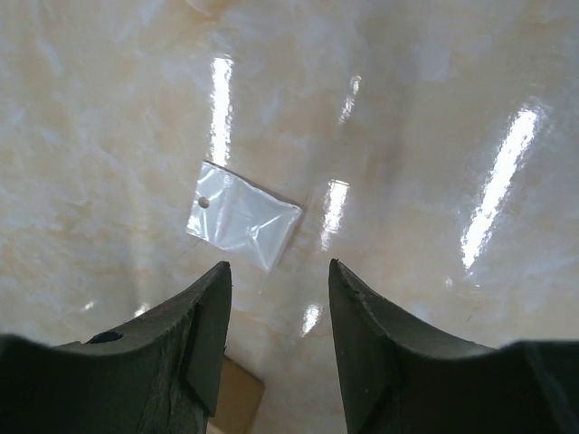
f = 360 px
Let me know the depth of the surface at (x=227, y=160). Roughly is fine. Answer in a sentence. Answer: The surface at (x=227, y=160) is at a depth of 8 inches.
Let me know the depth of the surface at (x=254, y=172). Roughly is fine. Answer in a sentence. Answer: The surface at (x=254, y=172) is at a depth of 8 inches.
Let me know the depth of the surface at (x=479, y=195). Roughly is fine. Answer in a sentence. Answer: The surface at (x=479, y=195) is at a depth of 7 inches.
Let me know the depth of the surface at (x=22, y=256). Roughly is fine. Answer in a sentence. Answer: The surface at (x=22, y=256) is at a depth of 13 inches.
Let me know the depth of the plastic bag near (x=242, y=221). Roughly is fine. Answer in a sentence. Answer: The plastic bag near (x=242, y=221) is at a depth of 9 inches.
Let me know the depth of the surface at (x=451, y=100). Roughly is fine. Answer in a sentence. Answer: The surface at (x=451, y=100) is at a depth of 6 inches.
